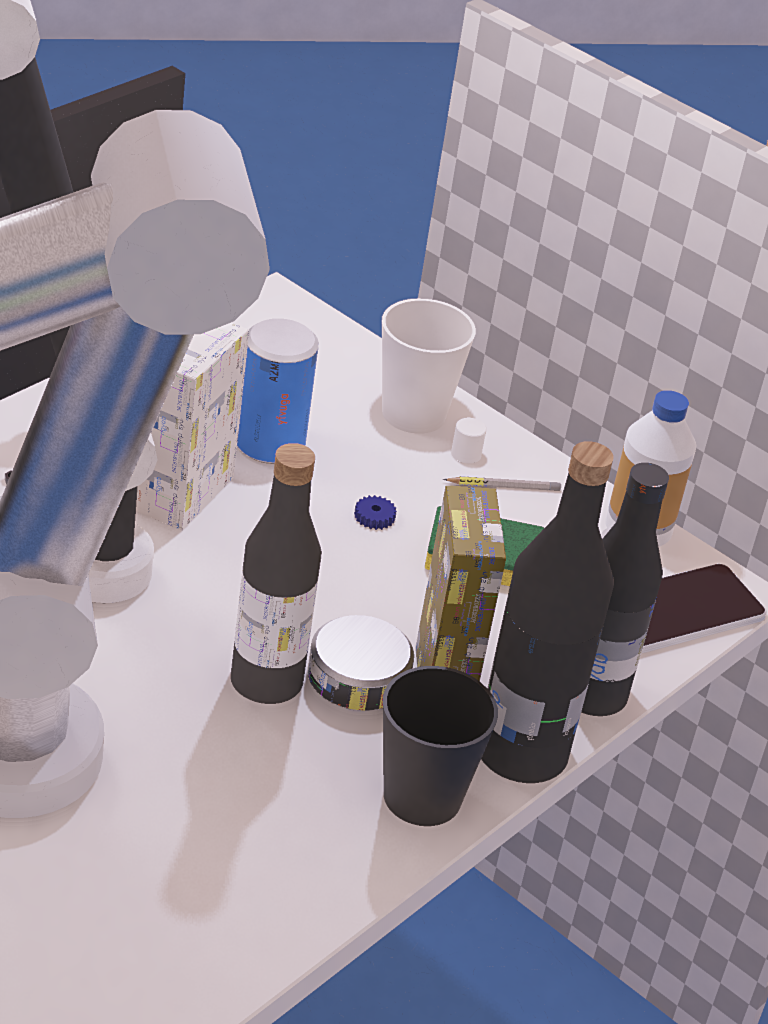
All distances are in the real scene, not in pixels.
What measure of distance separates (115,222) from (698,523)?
1146 mm

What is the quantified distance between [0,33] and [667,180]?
903 mm

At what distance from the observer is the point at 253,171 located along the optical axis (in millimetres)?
4177

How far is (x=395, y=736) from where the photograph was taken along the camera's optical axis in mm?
1580

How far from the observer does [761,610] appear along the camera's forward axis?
1.874 metres

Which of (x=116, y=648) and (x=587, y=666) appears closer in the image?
(x=587, y=666)

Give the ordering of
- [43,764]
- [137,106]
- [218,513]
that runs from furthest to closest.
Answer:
[137,106] → [218,513] → [43,764]

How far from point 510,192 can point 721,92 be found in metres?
2.534

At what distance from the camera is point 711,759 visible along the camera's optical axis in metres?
2.450

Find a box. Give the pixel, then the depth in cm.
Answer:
[197, 429], 181.2 cm

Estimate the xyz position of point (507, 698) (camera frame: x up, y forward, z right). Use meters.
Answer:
(-0.144, 1.641, 0.095)

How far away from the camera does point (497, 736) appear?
1669mm

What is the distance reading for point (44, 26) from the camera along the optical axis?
4473mm

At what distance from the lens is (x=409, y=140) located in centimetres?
435.3

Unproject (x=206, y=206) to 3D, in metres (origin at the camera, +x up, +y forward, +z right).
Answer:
(0.185, 1.290, -0.108)

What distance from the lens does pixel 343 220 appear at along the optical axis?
407.8 cm

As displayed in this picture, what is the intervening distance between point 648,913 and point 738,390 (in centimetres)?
76.1

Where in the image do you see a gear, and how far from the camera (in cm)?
(375, 512), 190.9 cm

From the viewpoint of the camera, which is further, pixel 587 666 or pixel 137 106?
pixel 137 106
